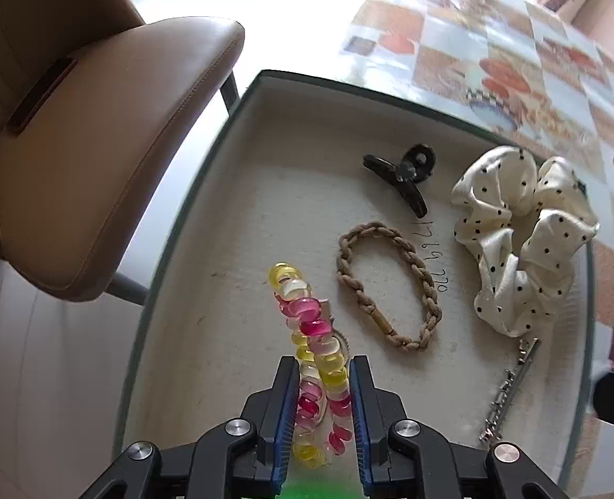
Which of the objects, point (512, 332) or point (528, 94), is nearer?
point (512, 332)

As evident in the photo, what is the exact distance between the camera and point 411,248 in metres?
0.15

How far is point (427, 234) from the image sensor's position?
0.533 feet

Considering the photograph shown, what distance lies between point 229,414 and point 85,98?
49.1cm

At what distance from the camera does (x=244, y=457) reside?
0.07m

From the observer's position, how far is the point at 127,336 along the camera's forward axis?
0.69m

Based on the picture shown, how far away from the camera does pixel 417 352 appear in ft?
0.47

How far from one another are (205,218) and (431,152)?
0.12 meters

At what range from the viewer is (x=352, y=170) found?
0.572 ft

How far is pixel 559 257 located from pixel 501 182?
0.156ft

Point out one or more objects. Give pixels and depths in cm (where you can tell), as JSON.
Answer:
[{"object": "shallow beige tray", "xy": [245, 197], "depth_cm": 16.9}, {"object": "braided tan hair tie", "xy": [389, 287]}, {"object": "pink-and-yellow spiral hair tie", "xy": [310, 323]}, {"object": "tan padded chair", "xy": [77, 145], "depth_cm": 33.8}, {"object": "silver hair clip", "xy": [510, 392], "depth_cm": 13.6}, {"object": "cream polka-dot scrunchie", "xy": [520, 234], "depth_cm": 14.4}]

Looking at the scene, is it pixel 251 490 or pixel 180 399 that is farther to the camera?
pixel 180 399

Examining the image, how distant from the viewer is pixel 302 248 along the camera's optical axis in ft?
0.52

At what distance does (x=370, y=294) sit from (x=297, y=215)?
0.177ft

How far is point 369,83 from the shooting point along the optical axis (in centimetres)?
20.6

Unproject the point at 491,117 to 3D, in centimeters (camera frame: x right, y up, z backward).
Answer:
(13.6, 10.4, -20.3)

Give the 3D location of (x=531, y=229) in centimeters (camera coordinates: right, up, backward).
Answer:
(11.7, 1.4, -14.0)

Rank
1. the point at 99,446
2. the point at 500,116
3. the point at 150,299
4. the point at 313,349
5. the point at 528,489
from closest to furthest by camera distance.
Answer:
1. the point at 528,489
2. the point at 313,349
3. the point at 150,299
4. the point at 500,116
5. the point at 99,446
